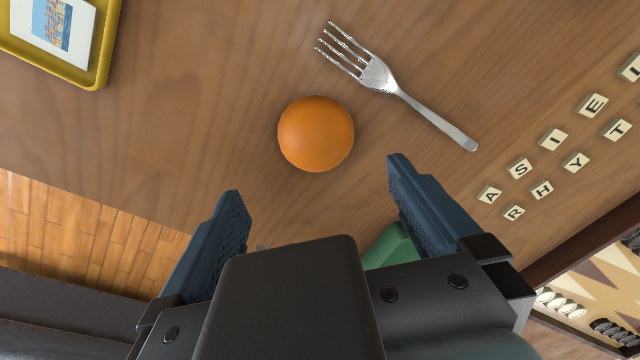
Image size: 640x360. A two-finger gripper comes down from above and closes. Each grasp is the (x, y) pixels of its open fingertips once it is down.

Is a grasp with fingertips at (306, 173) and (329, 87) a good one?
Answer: Yes

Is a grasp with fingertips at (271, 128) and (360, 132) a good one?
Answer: Yes

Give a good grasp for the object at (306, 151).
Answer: [[269, 139], [363, 127]]

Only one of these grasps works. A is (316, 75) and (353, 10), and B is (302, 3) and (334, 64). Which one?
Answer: A

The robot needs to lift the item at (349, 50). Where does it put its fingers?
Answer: [[317, 65], [347, 18]]

